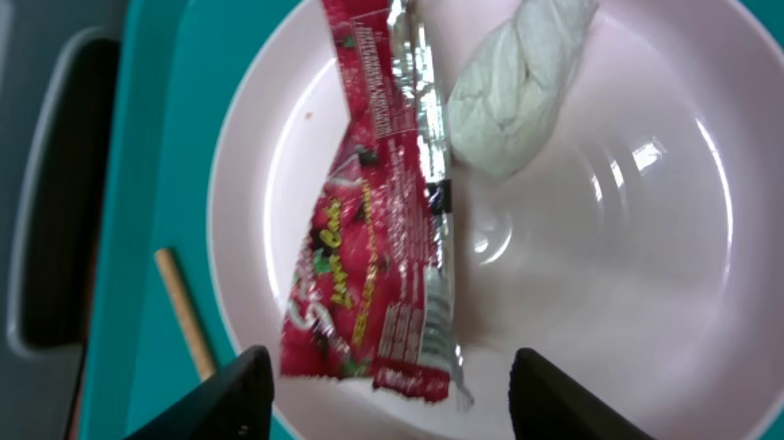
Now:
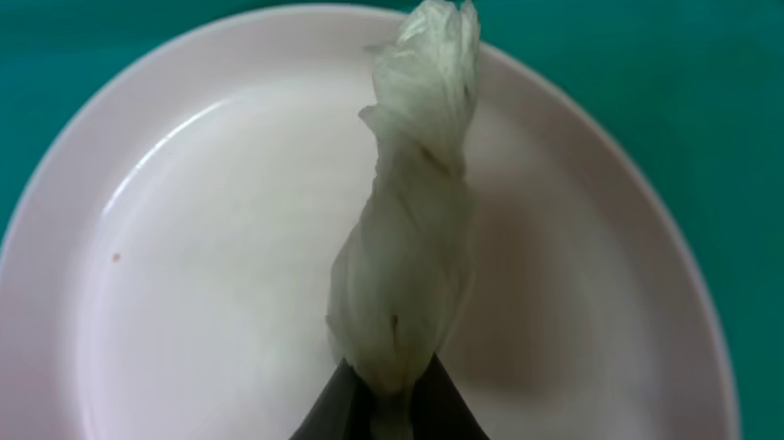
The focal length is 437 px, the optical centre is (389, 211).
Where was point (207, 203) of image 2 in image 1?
hidden
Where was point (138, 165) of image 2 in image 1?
hidden
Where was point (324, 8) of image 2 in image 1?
out of view
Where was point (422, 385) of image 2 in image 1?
on the gripper
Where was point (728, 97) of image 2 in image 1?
out of view
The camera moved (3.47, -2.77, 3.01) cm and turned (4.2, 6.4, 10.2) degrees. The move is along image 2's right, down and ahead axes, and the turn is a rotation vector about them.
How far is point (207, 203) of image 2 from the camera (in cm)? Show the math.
Match in image 1: hidden, so can't triangulate
Depth ≈ 13.1 cm
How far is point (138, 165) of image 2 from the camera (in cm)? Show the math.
Match in image 1: hidden, so can't triangulate
Depth ≈ 13.1 cm
